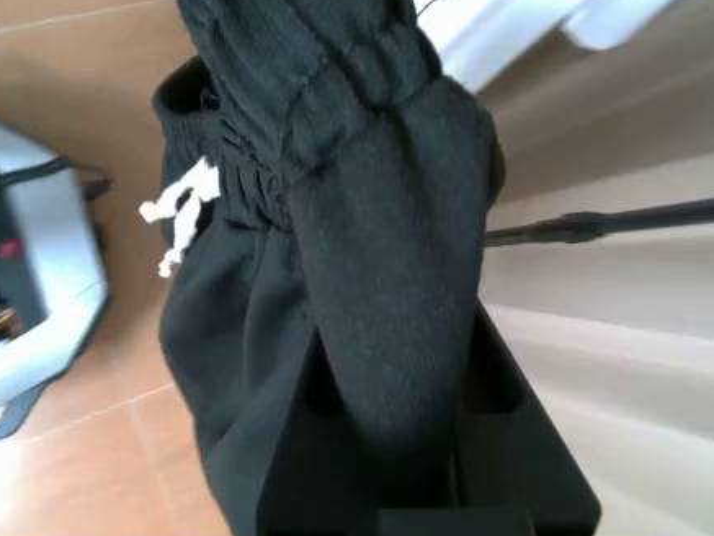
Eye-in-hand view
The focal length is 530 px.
Where along the depth axis is point (138, 4), counting from the camera? Answer: 1165 mm
Are the camera and point (213, 527) separated by more than 1800 mm? Answer: No
Of point (126, 111) and point (484, 36), which one is farther from the camera? Answer: Point (126, 111)
Now determine: point (587, 291) or point (49, 92), which is farther from the camera? Answer: Point (49, 92)
Range to point (566, 309)? Answer: 925 mm
How far are point (587, 291) and point (138, 4) from each other? Answer: 1108 mm
